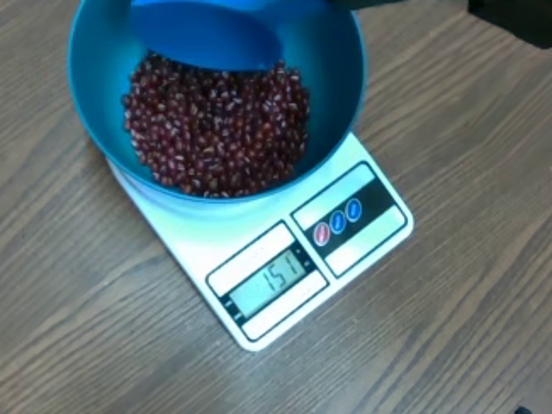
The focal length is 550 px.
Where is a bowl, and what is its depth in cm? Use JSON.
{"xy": [325, 41], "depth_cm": 34.7}
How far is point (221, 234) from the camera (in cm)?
37.1
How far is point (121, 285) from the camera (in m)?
0.384
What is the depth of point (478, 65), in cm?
43.0
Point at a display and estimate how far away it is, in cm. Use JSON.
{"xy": [270, 280], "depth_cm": 37.4}
